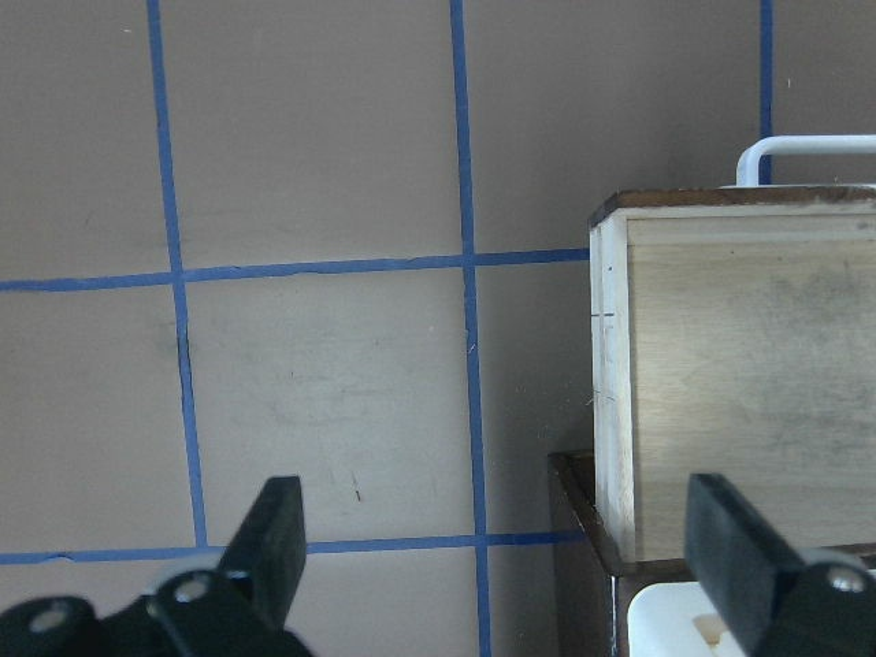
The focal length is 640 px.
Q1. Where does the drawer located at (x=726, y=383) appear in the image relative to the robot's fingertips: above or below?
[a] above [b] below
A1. a

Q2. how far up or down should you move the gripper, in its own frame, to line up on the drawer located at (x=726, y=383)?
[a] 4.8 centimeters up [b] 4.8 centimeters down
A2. b

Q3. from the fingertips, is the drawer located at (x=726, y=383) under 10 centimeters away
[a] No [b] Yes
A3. a

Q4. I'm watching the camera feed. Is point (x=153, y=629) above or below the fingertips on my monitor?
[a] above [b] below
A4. b

